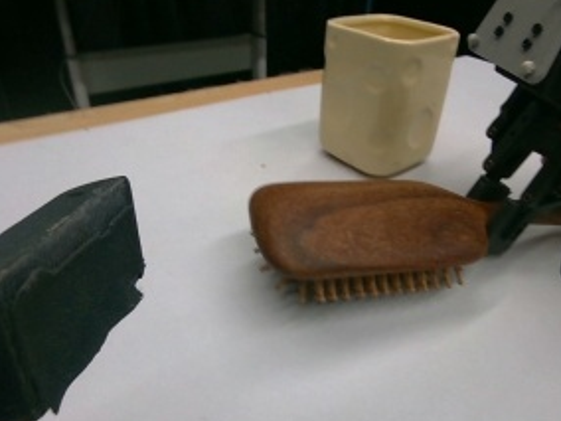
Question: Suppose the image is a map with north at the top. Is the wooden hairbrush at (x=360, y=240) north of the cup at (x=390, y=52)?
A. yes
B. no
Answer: B. no

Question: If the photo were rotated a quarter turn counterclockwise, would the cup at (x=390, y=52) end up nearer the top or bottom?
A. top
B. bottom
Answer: A. top

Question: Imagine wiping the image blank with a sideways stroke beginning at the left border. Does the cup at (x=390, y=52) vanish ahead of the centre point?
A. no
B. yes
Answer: A. no

